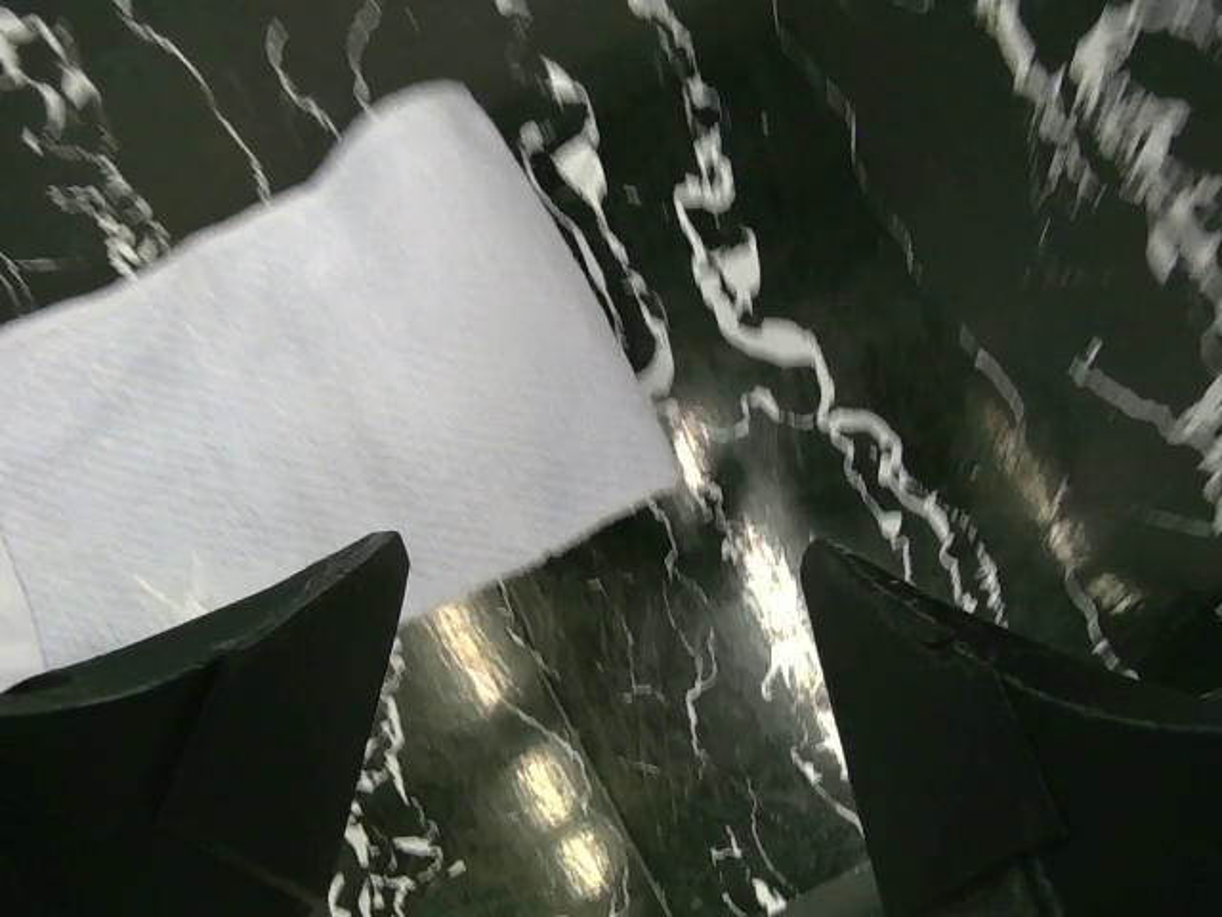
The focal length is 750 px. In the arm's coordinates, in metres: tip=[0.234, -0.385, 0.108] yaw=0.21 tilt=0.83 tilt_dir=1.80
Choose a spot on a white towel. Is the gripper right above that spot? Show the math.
White towel: pixel (384, 352)
Spot straight below the gripper: (612, 518)
Offset right in the picture ≈ -0.072 m
Offset up in the picture ≈ 0.051 m
Picture right, in the arm's axes = (cos(yaw), sin(yaw)) = (cos(0.21), sin(0.21)) = (0.978, 0.208)
Picture up, in the arm's axes = (-sin(yaw), cos(yaw)) = (-0.208, 0.978)
Move = offset right × picture right + offset up × picture up = -0.072 × (0.978, 0.208) + 0.051 × (-0.208, 0.978) = (-0.081, 0.035) m
New position = tip + move = (0.234, -0.385) + (-0.081, 0.035) = (0.153, -0.350) m
Length of the move = √((-0.081)² + 0.035²) = 0.088 m
Lined up (within 0.02 m)? 0.088 ≥ 0.02, so no
